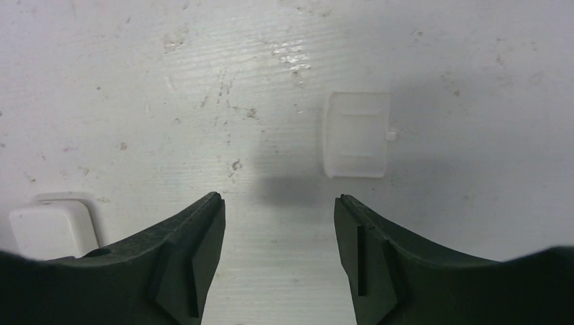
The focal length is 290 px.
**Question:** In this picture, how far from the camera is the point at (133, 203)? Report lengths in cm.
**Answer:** 20.3

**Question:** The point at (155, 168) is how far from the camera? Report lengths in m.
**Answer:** 0.193

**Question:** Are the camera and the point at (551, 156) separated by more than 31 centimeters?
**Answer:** no

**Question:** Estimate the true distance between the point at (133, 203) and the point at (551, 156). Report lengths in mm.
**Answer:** 254

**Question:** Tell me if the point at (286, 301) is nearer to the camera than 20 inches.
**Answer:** yes

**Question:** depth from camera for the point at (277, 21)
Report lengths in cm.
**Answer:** 16.0

